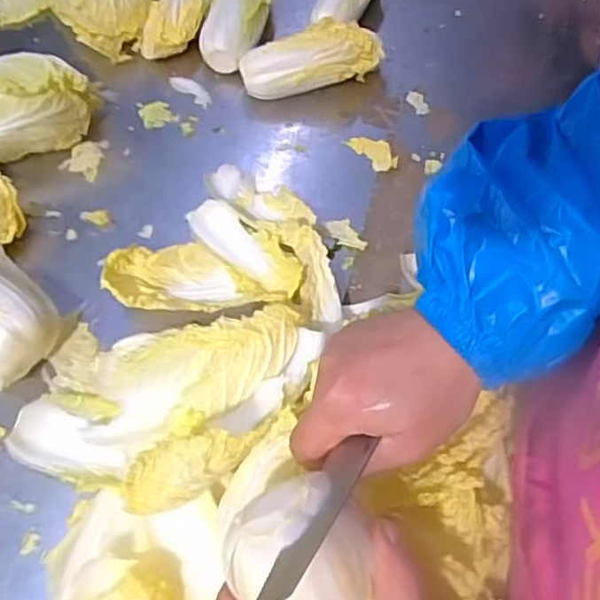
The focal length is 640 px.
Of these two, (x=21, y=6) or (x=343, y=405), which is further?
(x=21, y=6)

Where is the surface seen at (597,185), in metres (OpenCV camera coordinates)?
(0.148, -0.056, 0.297)

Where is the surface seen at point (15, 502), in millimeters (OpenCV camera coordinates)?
(-184, 130, 487)

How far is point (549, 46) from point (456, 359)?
45.9 cm

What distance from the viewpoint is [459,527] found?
392 millimetres

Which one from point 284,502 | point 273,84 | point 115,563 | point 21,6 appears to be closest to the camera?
point 284,502

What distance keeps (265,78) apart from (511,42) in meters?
0.269

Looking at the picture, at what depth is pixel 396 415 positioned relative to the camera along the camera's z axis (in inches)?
12.53

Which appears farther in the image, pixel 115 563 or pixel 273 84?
pixel 273 84

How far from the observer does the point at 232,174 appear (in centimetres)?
56.8

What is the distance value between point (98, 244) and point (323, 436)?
307mm

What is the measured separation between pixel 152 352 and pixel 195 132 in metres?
0.232

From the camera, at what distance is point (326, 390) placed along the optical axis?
1.075ft

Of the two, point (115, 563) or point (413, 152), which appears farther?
point (413, 152)

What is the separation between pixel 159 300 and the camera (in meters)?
0.507

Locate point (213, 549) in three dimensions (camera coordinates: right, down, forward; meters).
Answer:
(-0.048, 0.145, 0.419)

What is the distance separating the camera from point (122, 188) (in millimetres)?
579

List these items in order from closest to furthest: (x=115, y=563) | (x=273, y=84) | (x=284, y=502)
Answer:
(x=284, y=502) → (x=115, y=563) → (x=273, y=84)

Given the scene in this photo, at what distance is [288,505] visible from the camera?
304 mm

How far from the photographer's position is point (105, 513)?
451 mm

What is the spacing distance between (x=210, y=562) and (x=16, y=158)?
37.2cm

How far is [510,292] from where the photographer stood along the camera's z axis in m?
0.311

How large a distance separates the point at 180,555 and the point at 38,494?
12.5 centimetres
